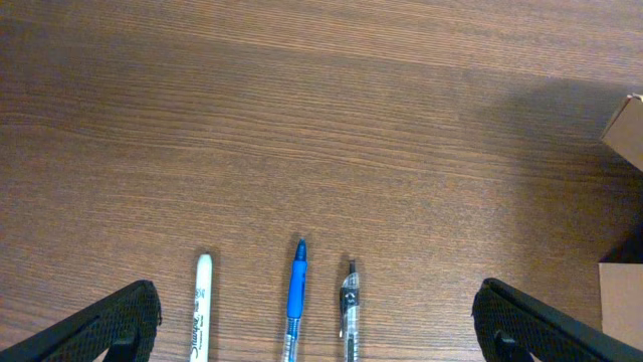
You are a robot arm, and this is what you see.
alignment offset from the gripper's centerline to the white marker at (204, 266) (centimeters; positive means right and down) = (-9, 9)
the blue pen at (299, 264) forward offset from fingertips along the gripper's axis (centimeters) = 12
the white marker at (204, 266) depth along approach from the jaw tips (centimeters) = 12
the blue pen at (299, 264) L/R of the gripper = left
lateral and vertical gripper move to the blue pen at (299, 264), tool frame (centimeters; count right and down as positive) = (-2, 9)
